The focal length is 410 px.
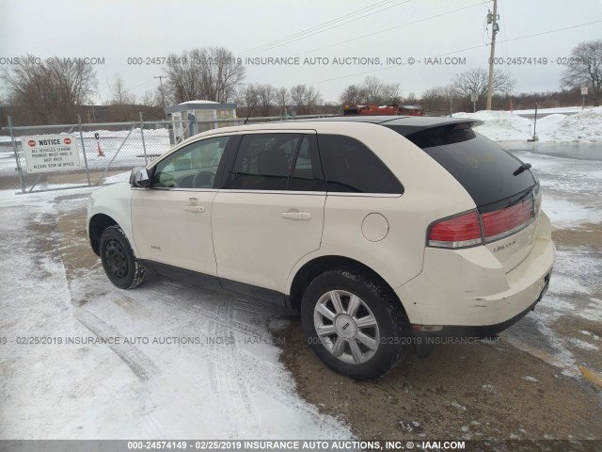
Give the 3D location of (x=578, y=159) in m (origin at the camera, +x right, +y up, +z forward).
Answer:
(9.38, 2.25, 13.98)

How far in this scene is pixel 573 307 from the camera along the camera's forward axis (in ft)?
12.8

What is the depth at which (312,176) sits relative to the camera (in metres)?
2.99

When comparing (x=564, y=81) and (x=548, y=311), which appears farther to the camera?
(x=564, y=81)

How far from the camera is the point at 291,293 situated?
3.18 metres

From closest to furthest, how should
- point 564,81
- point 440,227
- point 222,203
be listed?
point 440,227 < point 222,203 < point 564,81

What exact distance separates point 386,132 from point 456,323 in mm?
1307

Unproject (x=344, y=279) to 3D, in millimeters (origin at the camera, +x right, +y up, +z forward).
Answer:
(294, -358, 2779)

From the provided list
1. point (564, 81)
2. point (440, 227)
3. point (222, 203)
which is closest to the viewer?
point (440, 227)

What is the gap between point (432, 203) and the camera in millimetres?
2449

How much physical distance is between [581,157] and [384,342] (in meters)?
15.3

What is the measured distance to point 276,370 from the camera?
311 centimetres

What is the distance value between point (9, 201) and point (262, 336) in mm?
10064

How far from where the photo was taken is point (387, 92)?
33094mm

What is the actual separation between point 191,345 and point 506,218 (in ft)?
8.55

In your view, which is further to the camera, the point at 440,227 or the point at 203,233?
the point at 203,233

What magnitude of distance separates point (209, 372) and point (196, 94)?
57.5 m

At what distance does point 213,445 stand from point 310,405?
2.19ft

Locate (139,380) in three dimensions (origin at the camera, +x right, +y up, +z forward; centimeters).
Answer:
(-118, -113, 301)

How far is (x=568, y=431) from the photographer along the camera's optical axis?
2447 millimetres

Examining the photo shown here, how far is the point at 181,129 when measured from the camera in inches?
669

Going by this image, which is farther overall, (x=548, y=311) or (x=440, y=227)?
(x=548, y=311)

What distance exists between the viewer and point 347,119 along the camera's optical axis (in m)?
3.15
